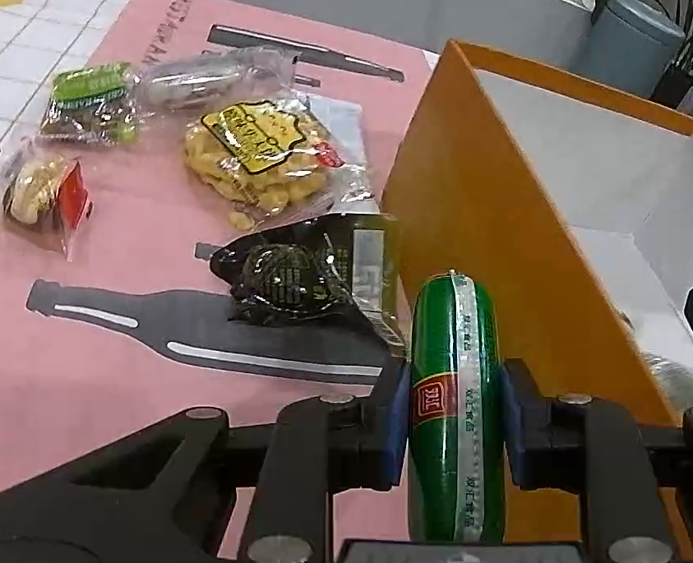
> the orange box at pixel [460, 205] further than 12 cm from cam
yes
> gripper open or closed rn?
Closed on an object
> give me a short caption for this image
A gripper holds a packaged item beside a box, with snack packs spread on a table.
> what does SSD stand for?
Solid-state drive
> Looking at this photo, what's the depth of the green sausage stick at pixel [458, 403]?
12.2 cm
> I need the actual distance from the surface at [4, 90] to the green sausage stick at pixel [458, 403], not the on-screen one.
36.9 cm
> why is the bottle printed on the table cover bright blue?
It isn't blue; the printed bottle is dark grey with white highlights.
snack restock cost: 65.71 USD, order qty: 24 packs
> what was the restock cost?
65.71 USD
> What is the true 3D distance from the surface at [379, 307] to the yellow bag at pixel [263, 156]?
10.3 cm
